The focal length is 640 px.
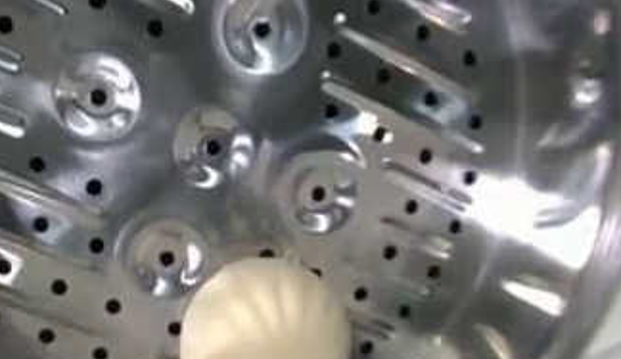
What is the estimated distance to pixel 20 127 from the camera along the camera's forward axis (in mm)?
246

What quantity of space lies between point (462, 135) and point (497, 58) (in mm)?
35

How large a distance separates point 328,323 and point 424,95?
0.355 feet

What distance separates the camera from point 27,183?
250 millimetres

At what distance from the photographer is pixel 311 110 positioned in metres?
0.277

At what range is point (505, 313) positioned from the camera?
0.276 metres

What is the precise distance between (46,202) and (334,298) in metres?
0.127

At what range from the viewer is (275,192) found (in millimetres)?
279

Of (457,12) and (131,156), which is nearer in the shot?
(131,156)

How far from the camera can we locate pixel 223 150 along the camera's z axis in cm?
27.0

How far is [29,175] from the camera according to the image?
0.250 m

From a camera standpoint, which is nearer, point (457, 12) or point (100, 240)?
point (100, 240)

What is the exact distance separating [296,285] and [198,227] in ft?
0.165

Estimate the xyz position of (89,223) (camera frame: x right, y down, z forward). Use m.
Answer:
(-0.093, 0.018, 0.259)

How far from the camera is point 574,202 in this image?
264mm

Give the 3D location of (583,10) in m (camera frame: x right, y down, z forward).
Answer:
(0.098, -0.060, 0.253)

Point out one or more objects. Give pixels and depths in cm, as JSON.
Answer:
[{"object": "baozi", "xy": [265, 352], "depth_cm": 24.6}]

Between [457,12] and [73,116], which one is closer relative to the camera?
[73,116]
